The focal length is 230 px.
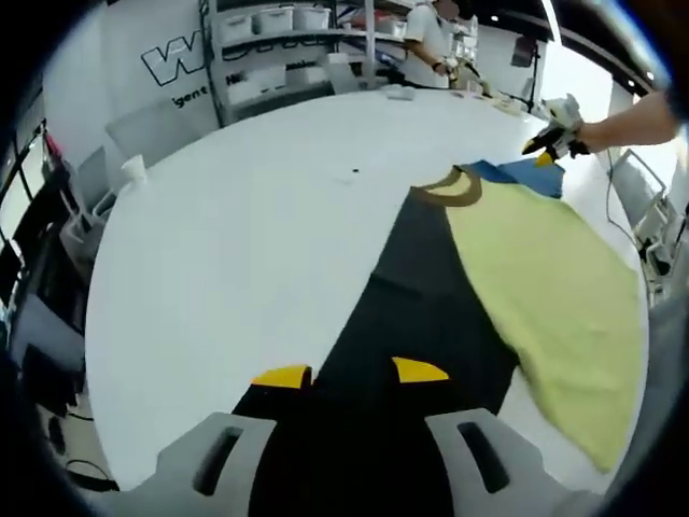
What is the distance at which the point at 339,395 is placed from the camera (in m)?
0.133

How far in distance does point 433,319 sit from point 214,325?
0.587 feet

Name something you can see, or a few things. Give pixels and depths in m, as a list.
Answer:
- black sleeve (409, 312): 0.167 m
- white table (237, 237): 0.233 m

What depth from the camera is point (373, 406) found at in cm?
12.5

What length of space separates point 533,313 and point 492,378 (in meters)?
0.077

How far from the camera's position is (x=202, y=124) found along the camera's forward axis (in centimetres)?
160.0

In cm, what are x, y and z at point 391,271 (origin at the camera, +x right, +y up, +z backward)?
(3.6, -1.1, -19.2)

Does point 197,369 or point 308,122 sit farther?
point 308,122

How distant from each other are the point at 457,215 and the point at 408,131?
306 mm

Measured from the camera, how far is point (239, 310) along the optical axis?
6.90 inches

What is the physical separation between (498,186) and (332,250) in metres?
0.276

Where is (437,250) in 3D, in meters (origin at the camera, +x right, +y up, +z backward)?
(0.083, 0.008, -0.206)

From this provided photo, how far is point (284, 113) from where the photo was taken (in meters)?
0.612

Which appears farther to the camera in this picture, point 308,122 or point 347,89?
point 347,89

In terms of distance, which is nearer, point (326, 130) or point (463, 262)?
point (463, 262)

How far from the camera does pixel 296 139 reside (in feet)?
1.379

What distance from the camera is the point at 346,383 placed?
0.138 m

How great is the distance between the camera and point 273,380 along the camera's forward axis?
8.0cm
